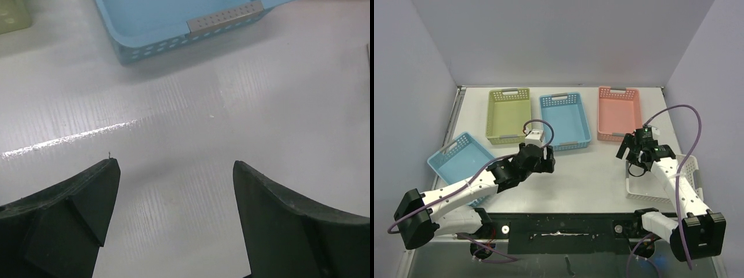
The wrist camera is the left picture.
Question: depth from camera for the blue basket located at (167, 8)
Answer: The camera is 0.295 m from the blue basket located at (167, 8).

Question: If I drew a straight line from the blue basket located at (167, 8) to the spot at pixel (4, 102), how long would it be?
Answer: About 0.206 m, straight-line.

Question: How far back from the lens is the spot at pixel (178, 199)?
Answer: I'd estimate 0.285 m.

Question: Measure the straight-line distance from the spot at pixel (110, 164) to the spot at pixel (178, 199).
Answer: My estimate is 0.165 m.

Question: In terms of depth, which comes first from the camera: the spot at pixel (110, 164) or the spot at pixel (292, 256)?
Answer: The closer one is the spot at pixel (292, 256).

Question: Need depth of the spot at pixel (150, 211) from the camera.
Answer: Estimated at 0.277 m.

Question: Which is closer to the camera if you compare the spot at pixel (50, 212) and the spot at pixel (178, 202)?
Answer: The spot at pixel (50, 212) is closer.

